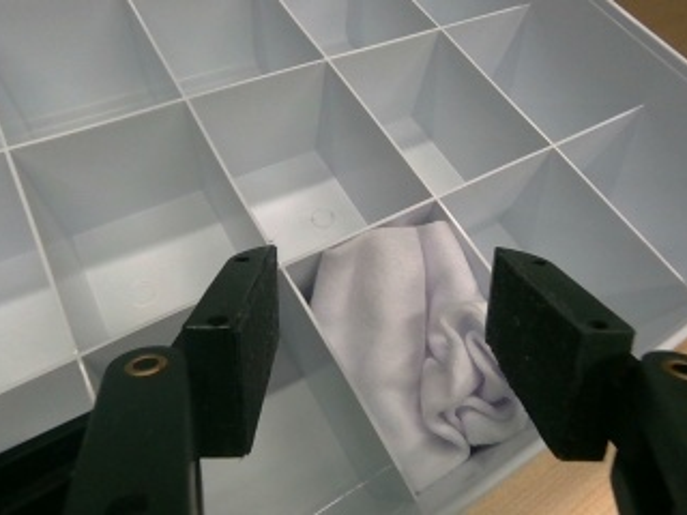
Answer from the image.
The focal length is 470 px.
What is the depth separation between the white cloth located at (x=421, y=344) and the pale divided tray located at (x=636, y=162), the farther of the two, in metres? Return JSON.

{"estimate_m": 0.071}

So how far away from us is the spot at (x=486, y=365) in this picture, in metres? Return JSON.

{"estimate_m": 0.196}

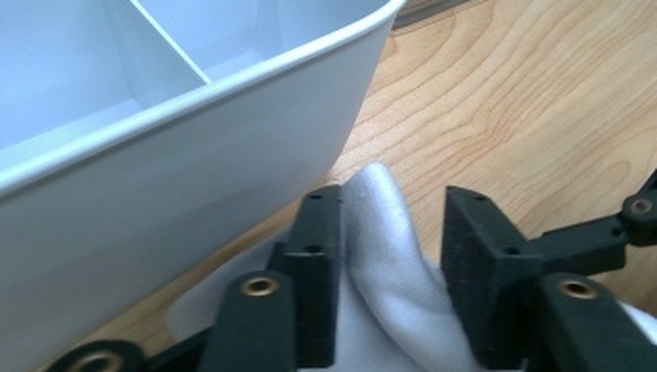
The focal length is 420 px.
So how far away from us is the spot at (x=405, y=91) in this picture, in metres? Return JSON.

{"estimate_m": 0.316}

